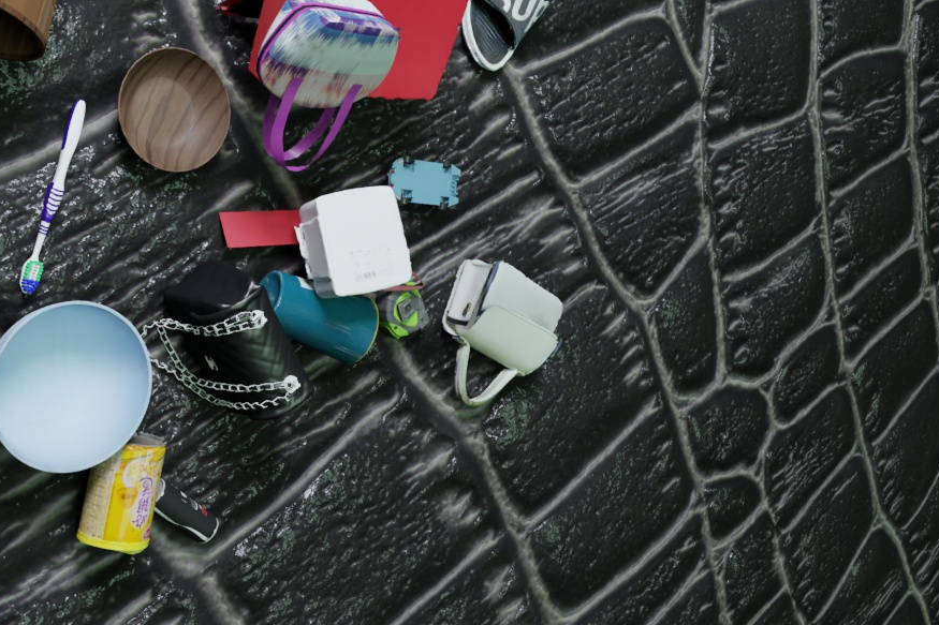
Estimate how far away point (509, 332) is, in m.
1.189
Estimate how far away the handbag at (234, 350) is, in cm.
96.3
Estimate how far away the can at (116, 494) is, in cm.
93.5
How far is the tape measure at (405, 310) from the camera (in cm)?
115.2
